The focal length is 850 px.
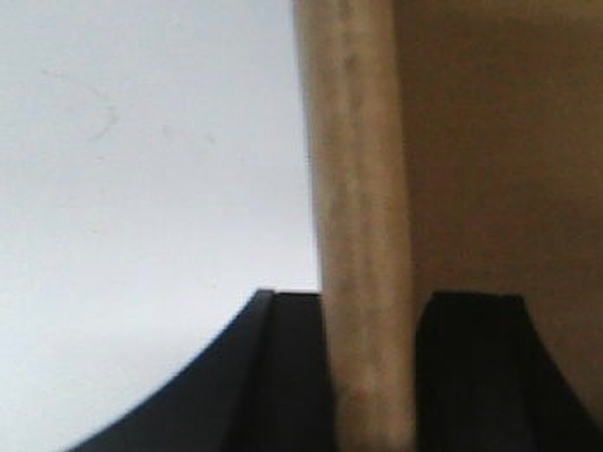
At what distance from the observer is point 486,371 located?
93 mm

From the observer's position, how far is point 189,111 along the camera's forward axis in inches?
15.05

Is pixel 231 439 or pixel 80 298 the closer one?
pixel 231 439

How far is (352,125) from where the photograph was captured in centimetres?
7.8

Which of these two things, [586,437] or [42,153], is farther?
[42,153]

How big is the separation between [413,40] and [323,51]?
0.761 feet

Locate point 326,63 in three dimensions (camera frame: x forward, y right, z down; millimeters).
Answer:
(77, 2, -15)

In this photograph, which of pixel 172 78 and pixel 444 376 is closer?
pixel 444 376

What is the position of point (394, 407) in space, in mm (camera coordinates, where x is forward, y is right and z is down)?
(83, 9, 17)

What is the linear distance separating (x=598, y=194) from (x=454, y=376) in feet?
0.709

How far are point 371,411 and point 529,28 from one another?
243 mm

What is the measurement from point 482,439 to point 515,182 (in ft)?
0.713

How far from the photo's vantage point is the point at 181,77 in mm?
386

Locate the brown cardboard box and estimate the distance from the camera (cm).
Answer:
[598,104], 29.2 cm

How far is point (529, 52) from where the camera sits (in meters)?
0.296

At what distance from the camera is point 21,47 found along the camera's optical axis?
0.390m

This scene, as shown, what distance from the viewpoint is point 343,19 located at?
0.076 meters

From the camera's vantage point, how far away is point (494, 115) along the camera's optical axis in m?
0.294
